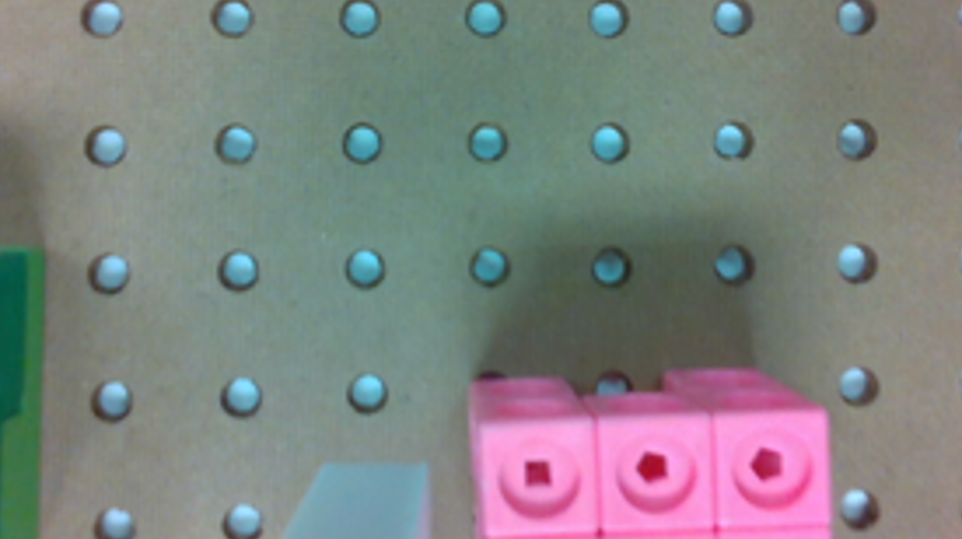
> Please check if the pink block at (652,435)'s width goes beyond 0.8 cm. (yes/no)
yes
